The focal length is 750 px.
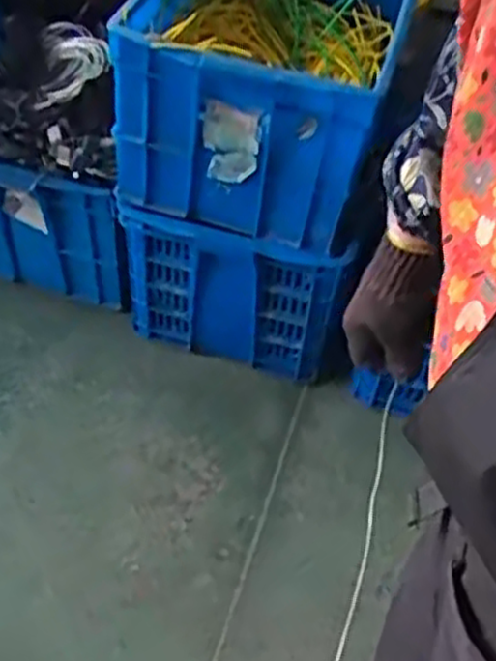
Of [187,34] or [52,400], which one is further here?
[52,400]

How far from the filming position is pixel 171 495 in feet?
4.14

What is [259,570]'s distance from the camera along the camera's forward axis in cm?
121.8

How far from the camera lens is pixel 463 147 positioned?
273 mm

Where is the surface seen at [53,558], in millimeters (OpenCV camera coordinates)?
(-308, 361, 1185)

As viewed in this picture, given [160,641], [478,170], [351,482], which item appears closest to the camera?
[478,170]

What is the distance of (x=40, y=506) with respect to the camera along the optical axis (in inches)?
48.83

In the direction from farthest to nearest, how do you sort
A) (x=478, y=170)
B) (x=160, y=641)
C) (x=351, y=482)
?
(x=351, y=482)
(x=160, y=641)
(x=478, y=170)

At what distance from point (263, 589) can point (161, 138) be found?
717 millimetres

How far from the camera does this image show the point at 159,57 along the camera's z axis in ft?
3.23

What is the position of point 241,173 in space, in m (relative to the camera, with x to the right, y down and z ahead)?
(-0.010, -0.235, 1.125)

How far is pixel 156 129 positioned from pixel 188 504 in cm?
61.4

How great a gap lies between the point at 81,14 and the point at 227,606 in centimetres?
101.3

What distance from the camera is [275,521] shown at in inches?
49.98

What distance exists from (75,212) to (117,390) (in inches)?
13.28

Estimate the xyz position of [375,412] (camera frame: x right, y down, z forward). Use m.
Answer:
(0.240, 0.154, 1.430)

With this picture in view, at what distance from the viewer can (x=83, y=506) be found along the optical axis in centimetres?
124.7

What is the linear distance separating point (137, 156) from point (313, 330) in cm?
43.1

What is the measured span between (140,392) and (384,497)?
0.47 meters

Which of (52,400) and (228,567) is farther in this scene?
(52,400)

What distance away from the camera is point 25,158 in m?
1.29

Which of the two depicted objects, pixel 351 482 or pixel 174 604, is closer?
pixel 174 604

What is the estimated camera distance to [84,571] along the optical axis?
117.9 centimetres
